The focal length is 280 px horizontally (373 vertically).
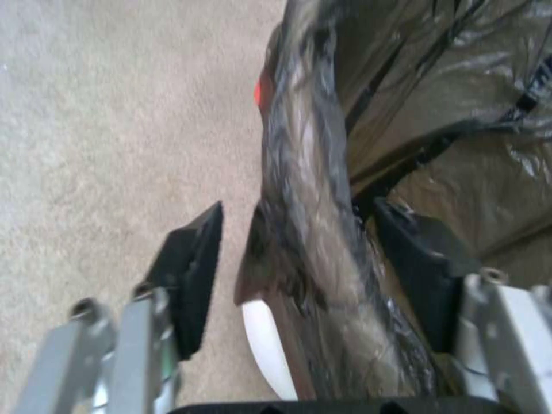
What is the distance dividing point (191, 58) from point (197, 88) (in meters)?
0.037

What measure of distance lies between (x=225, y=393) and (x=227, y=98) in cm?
27.1

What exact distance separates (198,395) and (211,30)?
1.176ft

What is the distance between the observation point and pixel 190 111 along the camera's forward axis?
1.168 ft

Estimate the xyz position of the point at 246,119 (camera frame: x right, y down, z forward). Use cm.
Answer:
(-3.7, -9.3, 37.9)

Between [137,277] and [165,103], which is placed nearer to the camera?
[137,277]

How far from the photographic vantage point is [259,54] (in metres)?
0.430

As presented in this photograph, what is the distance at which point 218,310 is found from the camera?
0.946ft

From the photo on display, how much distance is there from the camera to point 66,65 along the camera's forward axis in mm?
317

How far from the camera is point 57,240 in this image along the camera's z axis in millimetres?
263

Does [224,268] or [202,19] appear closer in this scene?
[224,268]

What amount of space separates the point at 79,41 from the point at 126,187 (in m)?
0.155

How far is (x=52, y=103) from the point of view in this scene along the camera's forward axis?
300 millimetres

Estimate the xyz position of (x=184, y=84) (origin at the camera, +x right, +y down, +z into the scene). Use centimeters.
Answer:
(-11.7, -12.4, 36.5)

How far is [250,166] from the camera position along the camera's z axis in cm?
35.6

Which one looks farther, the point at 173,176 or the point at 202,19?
the point at 202,19

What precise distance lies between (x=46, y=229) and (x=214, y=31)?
0.285 m

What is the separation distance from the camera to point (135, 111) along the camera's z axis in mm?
330

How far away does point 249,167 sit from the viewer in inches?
13.97

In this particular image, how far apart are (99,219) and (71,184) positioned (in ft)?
0.132

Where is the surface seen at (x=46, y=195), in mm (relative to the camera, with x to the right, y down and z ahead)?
(-221, -11, 271)
